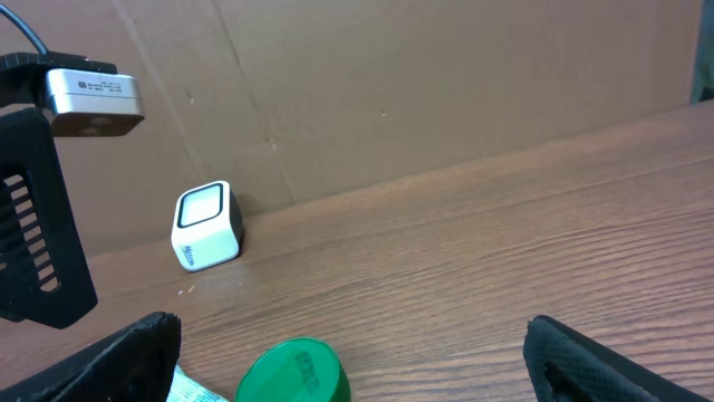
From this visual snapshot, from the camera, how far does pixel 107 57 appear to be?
0.565 m

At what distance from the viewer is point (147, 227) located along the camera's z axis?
705 mm

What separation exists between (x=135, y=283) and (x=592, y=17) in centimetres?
78.5

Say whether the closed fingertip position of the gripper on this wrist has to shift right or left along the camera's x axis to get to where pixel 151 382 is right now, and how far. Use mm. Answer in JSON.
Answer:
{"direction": "left", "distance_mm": 47}

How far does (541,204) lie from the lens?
17.33 inches

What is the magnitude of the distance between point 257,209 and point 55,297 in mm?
539

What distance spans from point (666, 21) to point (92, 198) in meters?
0.985

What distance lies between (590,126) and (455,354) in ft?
1.562

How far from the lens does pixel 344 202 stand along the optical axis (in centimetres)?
60.5

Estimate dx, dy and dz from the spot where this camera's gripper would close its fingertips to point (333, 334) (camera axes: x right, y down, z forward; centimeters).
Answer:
(-2.0, 9.6, 25.5)

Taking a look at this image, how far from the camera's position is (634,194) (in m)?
0.407

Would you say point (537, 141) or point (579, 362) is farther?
point (537, 141)

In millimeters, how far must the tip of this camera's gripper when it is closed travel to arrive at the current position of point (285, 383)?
144

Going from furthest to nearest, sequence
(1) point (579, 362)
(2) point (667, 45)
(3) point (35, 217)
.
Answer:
(2) point (667, 45)
(3) point (35, 217)
(1) point (579, 362)

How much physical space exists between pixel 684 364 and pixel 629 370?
25.4 cm

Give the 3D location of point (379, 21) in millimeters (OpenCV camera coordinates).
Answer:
(38, -258, 522)

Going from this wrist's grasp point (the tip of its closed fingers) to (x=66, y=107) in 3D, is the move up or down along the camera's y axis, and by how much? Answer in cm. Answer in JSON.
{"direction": "up", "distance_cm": 8.1}

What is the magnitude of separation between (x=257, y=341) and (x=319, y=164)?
13.01 inches

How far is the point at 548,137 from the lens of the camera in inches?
23.06

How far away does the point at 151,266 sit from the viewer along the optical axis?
23.73 inches

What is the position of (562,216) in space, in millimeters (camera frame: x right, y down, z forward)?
(239, 19, 411)

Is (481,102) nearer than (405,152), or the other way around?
(481,102)

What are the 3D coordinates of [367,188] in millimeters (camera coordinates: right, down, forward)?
(24, -20, 629)

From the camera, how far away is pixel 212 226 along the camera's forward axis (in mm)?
522

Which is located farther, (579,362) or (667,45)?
(667,45)

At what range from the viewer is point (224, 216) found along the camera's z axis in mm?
532

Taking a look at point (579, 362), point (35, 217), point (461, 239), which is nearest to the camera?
point (579, 362)
